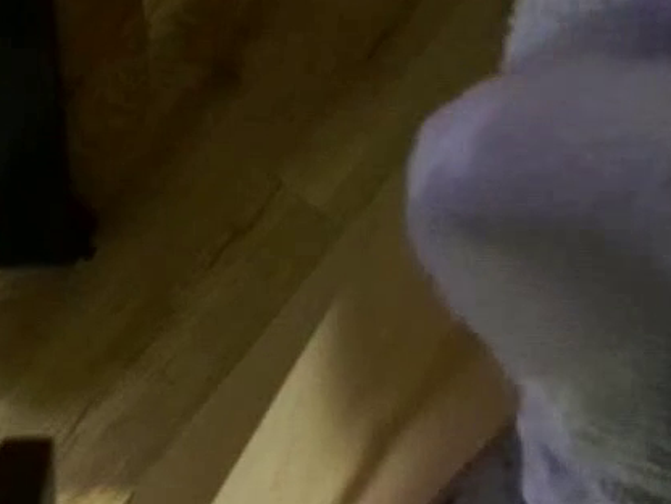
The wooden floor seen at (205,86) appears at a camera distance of 1.073 m.
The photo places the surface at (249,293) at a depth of 1.114 m.
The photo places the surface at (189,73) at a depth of 1.071 m.
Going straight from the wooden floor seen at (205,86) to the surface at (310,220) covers 0.154 m.
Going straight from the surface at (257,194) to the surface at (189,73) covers 0.125 m.
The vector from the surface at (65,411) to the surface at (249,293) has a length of 0.220 m.
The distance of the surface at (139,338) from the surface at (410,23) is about 0.378 m.
